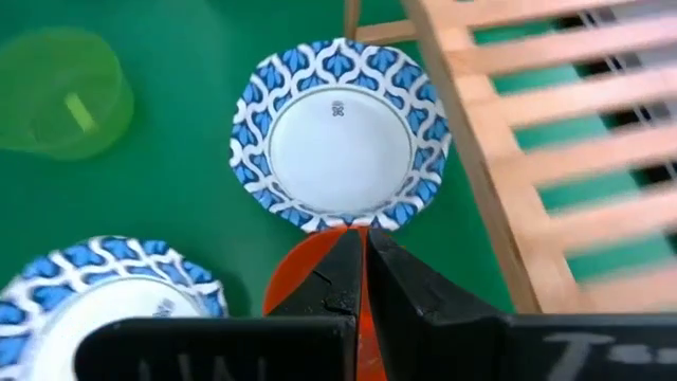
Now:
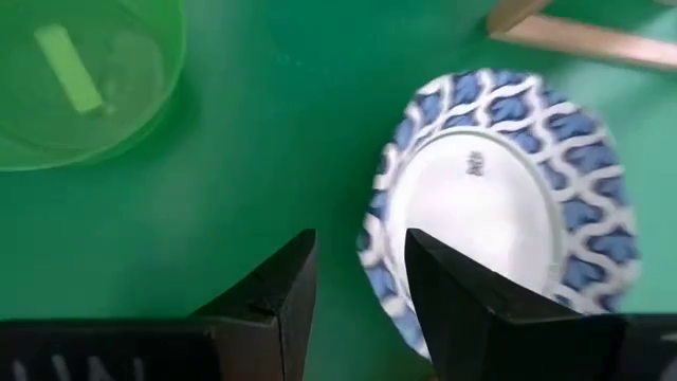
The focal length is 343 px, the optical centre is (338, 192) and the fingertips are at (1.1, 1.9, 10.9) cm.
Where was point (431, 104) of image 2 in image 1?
[270, 72]
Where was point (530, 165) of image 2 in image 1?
[380, 99]
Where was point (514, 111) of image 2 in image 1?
[344, 64]
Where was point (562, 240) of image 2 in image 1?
[412, 142]
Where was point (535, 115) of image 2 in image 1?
[358, 62]
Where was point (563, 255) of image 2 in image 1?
[414, 151]
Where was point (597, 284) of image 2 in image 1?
[428, 159]
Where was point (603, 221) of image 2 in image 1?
[428, 117]
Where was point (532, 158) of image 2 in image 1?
[378, 93]
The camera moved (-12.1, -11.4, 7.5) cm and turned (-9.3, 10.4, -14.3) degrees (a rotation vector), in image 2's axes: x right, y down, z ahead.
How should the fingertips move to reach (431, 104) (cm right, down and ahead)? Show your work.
Same point in image 1: (270, 72)
Lens distortion: small
Corrected for the turn = (270, 72) rotated by (9.3, -10.4, 14.3) degrees = (239, -26)
Shift in x = 239 − 431 = -192 px
Pixels from centre = 239 − 338 = -99 px
Depth = (focal length × move right − pixels from centre × move ahead) ÷ shift = (343 × (-12.1) − (-99) × 7.5) ÷ (-192) = (-4150.3 − (-742.5)) ÷ (-192) = -3407.8 ÷ (-192) = 17.7 cm
Right of the camera = (x − centre x) × depth ÷ focal length = (431 − 338) × 17.7 ÷ 343 = 4.8 cm
Down from the camera = (y − centre y) × depth ÷ focal length = (104 − 192) × 17.7 ÷ 343 = -4.5 cm
From the fingertips = (right, down, depth) − fingertips = (4.8, -4.5, 17.7) − (1.1, 1.9, 10.9) = (3.7, -6.4, 6.8) cm
Would the fingertips close on that exact spot? no
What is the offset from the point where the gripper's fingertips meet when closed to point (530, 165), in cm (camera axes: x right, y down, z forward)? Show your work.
Same point in image 1: (380, 99)
Lens distortion: small
Corrected for the turn = (380, 99) rotated by (9.3, -10.4, 14.3) degrees = (348, 44)
Shift in x = 348 − 530 = -182 px
Pixels from centre = 348 − 338 = 10 px
Depth = (focal length × move right − pixels from centre × move ahead) ÷ shift = (343 × (-12.1) − 10 × 7.5) ÷ (-182) = (-4150.3 − 75) ÷ (-182) = -4225.3 ÷ (-182) = 23.2 cm
Right of the camera = (x − centre x) × depth ÷ focal length = (530 − 338) × 23.2 ÷ 343 = 13.0 cm
Down from the camera = (y − centre y) × depth ÷ focal length = (165 − 192) × 23.2 ÷ 343 = -1.8 cm
From the fingertips = (right, down, depth) − fingertips = (13.0, -1.8, 23.2) − (1.1, 1.9, 10.9) = (11.9, -3.7, 12.3) cm
Would the fingertips close on that exact spot? no
